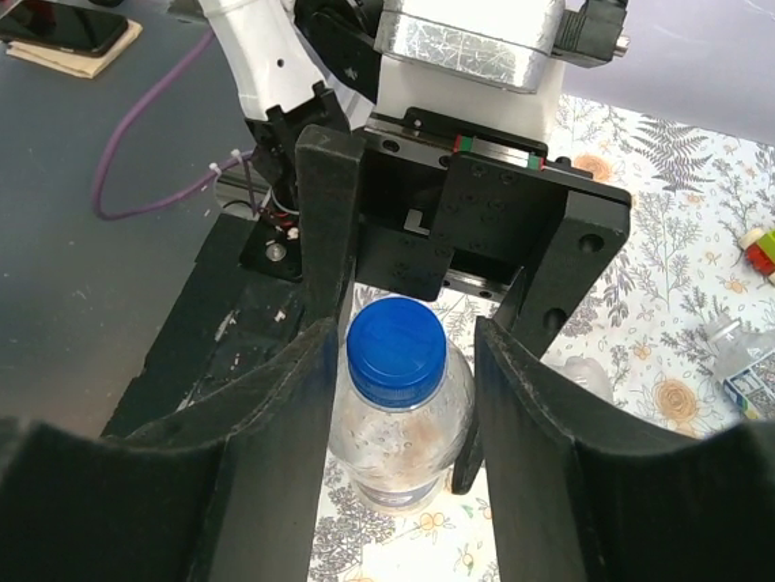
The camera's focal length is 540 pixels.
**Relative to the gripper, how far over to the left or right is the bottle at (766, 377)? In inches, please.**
That's 11.8 inches right.

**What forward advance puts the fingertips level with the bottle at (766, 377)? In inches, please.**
Around 5.2 inches forward.

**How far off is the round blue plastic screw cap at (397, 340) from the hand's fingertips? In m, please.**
My estimate: 0.008 metres.

